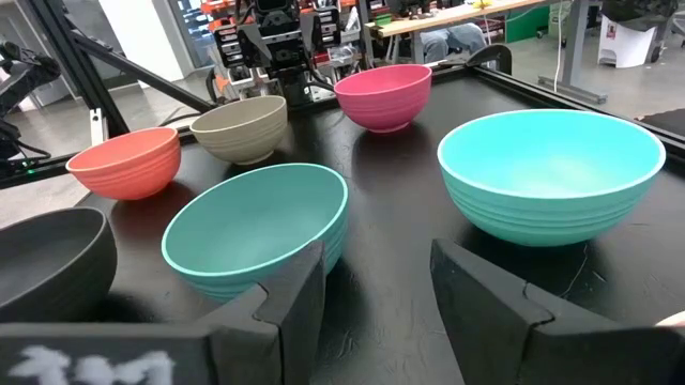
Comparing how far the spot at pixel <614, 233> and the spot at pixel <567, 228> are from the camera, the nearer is the spot at pixel <567, 228>.
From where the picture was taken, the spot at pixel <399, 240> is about 31.8cm away.
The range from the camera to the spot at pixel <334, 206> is 30.7cm.
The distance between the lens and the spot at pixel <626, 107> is 223.3cm.
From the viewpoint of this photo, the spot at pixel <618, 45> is 277.1cm away.
